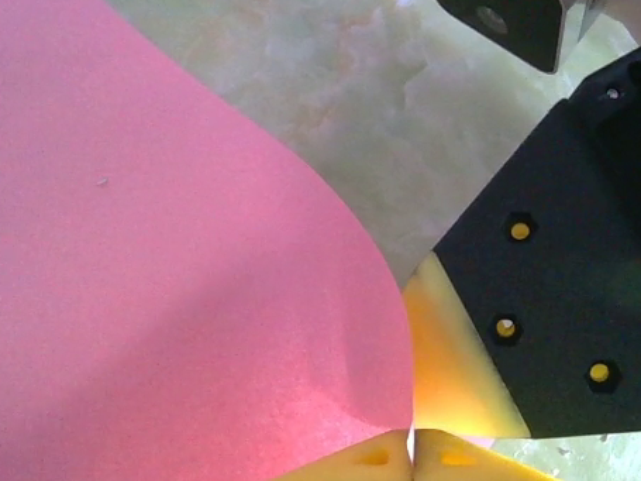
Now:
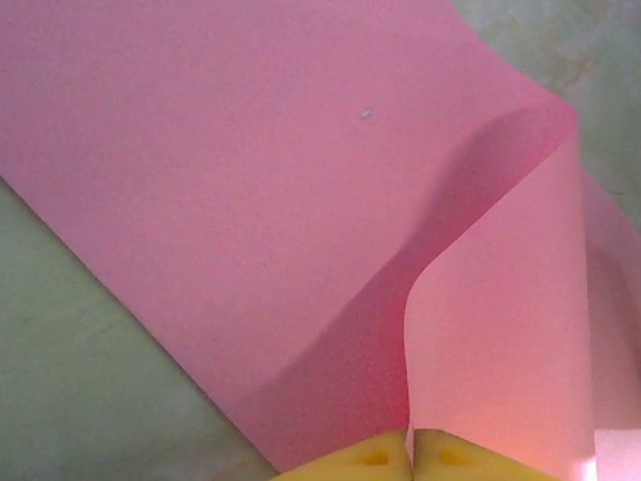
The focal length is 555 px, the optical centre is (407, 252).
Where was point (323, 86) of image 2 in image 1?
[73, 151]
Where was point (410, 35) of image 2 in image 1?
[157, 103]
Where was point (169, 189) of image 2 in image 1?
out of view
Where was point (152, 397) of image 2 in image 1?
out of view
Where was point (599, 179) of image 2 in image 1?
[341, 201]
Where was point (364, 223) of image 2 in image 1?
[111, 255]
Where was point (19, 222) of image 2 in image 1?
out of view
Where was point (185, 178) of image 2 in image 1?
out of view
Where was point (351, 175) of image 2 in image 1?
[99, 218]
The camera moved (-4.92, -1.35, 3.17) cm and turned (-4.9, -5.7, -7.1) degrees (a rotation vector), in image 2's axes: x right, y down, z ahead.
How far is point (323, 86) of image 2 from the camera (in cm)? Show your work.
Match in image 1: (73, 151)
Lens distortion: small
Without the rotation = (73, 151) rotated by (4.9, 5.7, 7.1) degrees = (155, 71)
Disparity in x = 155 - 323 = -168 px
Pixels from centre = 155 - 407 = -252 px
Depth = (focal length * move right - pixels from centre * move ahead) / disparity = (555 * (-4.92) - (-252) * 3.17) / (-168) = (-2730.6 - (-798.84)) / (-168) = -1931.76 / (-168) = 11.5 cm
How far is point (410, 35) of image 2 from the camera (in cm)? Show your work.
Match in image 1: (157, 103)
Lens distortion: small
Without the rotation = (157, 103) rotated by (4.9, 5.7, 7.1) degrees = (237, 31)
Disparity in x = 237 - 410 = -173 px
Pixels from centre = 237 - 407 = -170 px
Depth = (focal length * move right - pixels from centre * move ahead) / disparity = (555 * (-4.92) - (-170) * 3.17) / (-173) = (-2730.6 - (-538.9)) / (-173) = -2191.7 / (-173) = 12.7 cm
